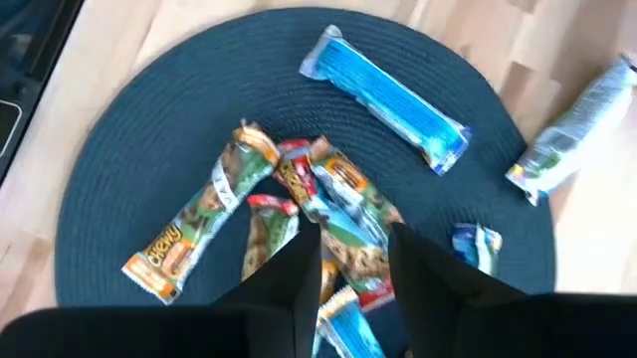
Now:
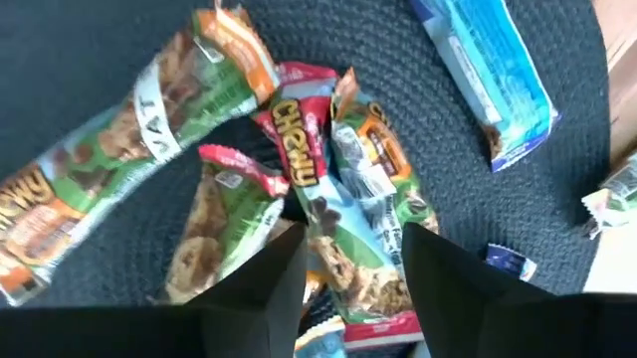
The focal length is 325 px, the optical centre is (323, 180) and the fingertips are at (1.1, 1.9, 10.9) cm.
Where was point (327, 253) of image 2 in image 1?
[328, 241]
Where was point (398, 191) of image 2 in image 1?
[364, 197]
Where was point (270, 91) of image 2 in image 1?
[277, 160]
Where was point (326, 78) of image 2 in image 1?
[304, 145]
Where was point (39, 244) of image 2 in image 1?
[176, 265]
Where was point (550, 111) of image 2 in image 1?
[454, 127]
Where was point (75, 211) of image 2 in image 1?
[191, 243]
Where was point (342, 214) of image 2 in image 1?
[330, 215]
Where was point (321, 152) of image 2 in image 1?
[311, 184]
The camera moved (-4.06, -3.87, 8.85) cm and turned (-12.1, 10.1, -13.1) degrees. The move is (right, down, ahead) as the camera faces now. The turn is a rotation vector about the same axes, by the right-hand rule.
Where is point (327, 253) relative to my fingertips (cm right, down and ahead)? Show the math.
In image 1: (328, 241)
Lens distortion: small
With the camera's turn undone = (328, 241) rotated by (12.1, -10.1, 13.1) degrees = (265, 165)
Parallax in y = 165 − 253 = -88 px
Pixels from centre = 165 − 180 = -15 px
Depth = (focal length × move down − pixels from centre × move ahead) ÷ parallax = (325 × (-3.87) − (-15) × 8.85) ÷ (-88) = (-1257.75 − (-132.75)) ÷ (-88) = -1125 ÷ (-88) = 12.8 cm
Right of the camera = (x − centre x) × depth ÷ focal length = (327 − 323) × 12.8 ÷ 325 = 0.2 cm
Down from the camera = (y − centre y) × depth ÷ focal length = (253 − 180) × 12.8 ÷ 325 = 2.9 cm
From the fingertips = (right, down, depth) − fingertips = (0.2, 2.9, 12.8) − (1.1, 1.9, 10.9) = (-0.9, 1.0, 1.9) cm
Between the fingers? maybe
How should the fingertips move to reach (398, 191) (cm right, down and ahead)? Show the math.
In image 1: (364, 197)
Lens distortion: small
With the camera's turn undone = (364, 197) rotated by (12.1, -10.1, 13.1) degrees = (310, 131)
Parallax in x = 310 − 398 = -88 px
Pixels from centre = 310 − 323 = -13 px
Depth = (focal length × move right − pixels from centre × move ahead) ÷ parallax = (325 × (-4.06) − (-13) × 8.85) ÷ (-88) = (-1319.5 − (-115.05)) ÷ (-88) = -1204.45 ÷ (-88) = 13.7 cm
Right of the camera = (x − centre x) × depth ÷ focal length = (398 − 323) × 13.7 ÷ 325 = 3.2 cm
Down from the camera = (y − centre y) × depth ÷ focal length = (191 − 180) × 13.7 ÷ 325 = 0.5 cm
From the fingertips = (right, down, depth) − fingertips = (3.2, 0.5, 13.7) − (1.1, 1.9, 10.9) = (2.1, -1.4, 2.8) cm
Between the fingers? no
